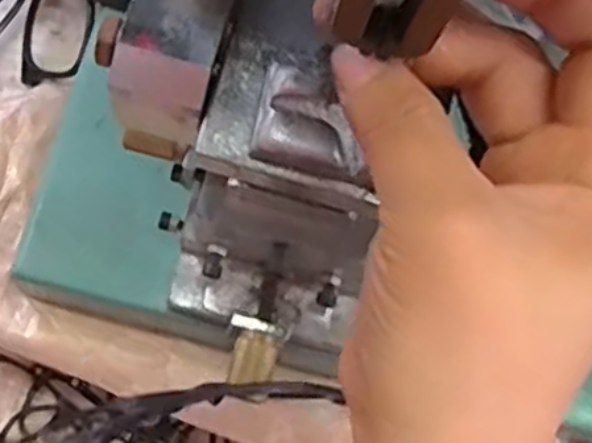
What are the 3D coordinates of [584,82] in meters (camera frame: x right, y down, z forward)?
(0.069, -0.034, 0.203)

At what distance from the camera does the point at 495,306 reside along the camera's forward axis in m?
0.177

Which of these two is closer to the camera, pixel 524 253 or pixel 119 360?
pixel 524 253

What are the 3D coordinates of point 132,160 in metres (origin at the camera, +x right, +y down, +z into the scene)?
(-0.079, -0.029, 0.376)

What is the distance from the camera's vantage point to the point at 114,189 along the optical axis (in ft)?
1.226

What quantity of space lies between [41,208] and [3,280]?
5.3 centimetres

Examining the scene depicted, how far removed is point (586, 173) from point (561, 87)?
0.082ft

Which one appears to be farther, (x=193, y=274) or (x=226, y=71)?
(x=193, y=274)

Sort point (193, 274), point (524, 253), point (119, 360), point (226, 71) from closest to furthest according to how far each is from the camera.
point (524, 253) < point (226, 71) < point (193, 274) < point (119, 360)

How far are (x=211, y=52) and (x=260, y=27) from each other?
0.074 feet

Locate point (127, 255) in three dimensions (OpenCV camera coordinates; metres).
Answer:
(-0.080, 0.016, 0.370)

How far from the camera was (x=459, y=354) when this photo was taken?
180 millimetres

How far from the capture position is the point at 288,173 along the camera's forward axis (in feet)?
0.808

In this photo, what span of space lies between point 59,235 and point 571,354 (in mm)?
251

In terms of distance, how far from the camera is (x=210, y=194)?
305 mm

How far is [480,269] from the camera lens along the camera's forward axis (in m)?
0.178

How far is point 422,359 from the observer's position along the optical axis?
0.604 ft

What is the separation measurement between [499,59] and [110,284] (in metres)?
0.220

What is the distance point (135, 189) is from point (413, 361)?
220 millimetres

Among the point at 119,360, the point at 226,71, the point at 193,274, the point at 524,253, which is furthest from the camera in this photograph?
the point at 119,360

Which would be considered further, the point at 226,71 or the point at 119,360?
the point at 119,360

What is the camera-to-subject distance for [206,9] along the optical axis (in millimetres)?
246

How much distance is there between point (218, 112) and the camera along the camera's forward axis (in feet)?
0.817
